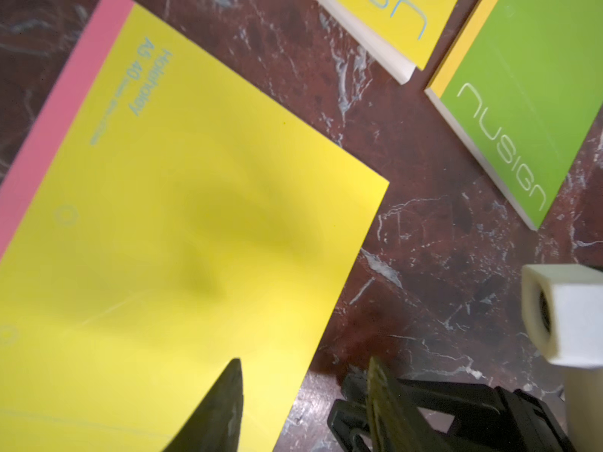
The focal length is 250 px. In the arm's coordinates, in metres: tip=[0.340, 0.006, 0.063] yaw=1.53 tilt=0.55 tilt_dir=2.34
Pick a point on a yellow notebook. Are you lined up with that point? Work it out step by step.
Yellow notebook: pixel (163, 251)
Going straight down, the gripper lands at: (272, 318)
Offset right in the picture ≈ -0.050 m
Offset up in the picture ≈ 0.038 m
Picture right, in the arm's axes = (cos(yaw), sin(yaw)) = (cos(1.53), sin(1.53)) = (0.041, 0.999)
Picture up, in the arm's axes = (-sin(yaw), cos(yaw)) = (-0.999, 0.041)
Move = offset right × picture right + offset up × picture up = -0.050 × (0.041, 0.999) + 0.038 × (-0.999, 0.041) = (-0.040, -0.048) m
Goal = tip + move = (0.340, 0.006) + (-0.040, -0.048) = (0.300, -0.042) m
Distance to move = √((-0.040)² + (-0.048)²) = 0.062 m
Lined up (within 0.02 m)? 0.062 ≥ 0.02, so no
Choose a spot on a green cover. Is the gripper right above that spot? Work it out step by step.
Green cover: pixel (545, 57)
Going straight down, the gripper lands at: (272, 318)
Offset right in the picture ≈ 0.212 m
Offset up in the picture ≈ 0.161 m
Picture right, in the arm's axes = (cos(yaw), sin(yaw)) = (cos(1.53), sin(1.53)) = (0.041, 0.999)
Picture up, in the arm's axes = (-sin(yaw), cos(yaw)) = (-0.999, 0.041)
Move = offset right × picture right + offset up × picture up = 0.212 × (0.041, 0.999) + 0.161 × (-0.999, 0.041) = (-0.152, 0.218) m
Goal = tip + move = (0.340, 0.006) + (-0.152, 0.218) = (0.188, 0.224) m
Distance to move = √((-0.152)² + 0.218²) = 0.266 m
Lined up (within 0.02 m)? 0.266 ≥ 0.02, so no
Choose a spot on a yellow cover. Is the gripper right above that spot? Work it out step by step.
Yellow cover: pixel (409, 22)
Going straight down, the gripper lands at: (272, 318)
Offset right in the picture ≈ 0.072 m
Offset up in the picture ≈ 0.148 m
Picture right, in the arm's axes = (cos(yaw), sin(yaw)) = (cos(1.53), sin(1.53)) = (0.041, 0.999)
Picture up, in the arm's axes = (-sin(yaw), cos(yaw)) = (-0.999, 0.041)
Move = offset right × picture right + offset up × picture up = 0.072 × (0.041, 0.999) + 0.148 × (-0.999, 0.041) = (-0.145, 0.078) m
Goal = tip + move = (0.340, 0.006) + (-0.145, 0.078) = (0.195, 0.084) m
Distance to move = √((-0.145)² + 0.078²) = 0.165 m
Lined up (within 0.02 m)? 0.165 ≥ 0.02, so no
